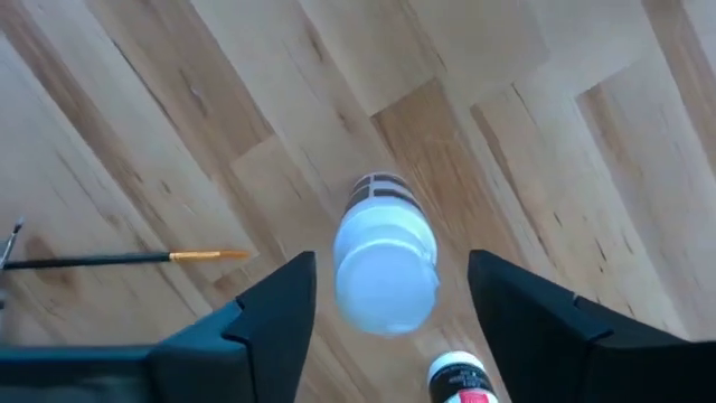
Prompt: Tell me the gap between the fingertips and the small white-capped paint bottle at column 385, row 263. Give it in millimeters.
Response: Close to 14 mm.

